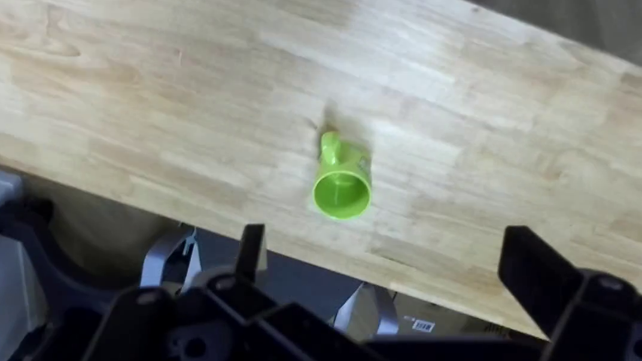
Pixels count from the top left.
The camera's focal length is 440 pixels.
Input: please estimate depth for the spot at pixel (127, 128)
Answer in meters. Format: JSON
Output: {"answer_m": 0.707}
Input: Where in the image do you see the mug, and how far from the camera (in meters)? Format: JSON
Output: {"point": [341, 193], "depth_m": 0.703}
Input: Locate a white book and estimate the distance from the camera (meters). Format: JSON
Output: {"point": null, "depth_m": null}
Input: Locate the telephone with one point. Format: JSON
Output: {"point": null}
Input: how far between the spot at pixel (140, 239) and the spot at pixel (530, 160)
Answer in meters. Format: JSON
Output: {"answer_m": 1.592}
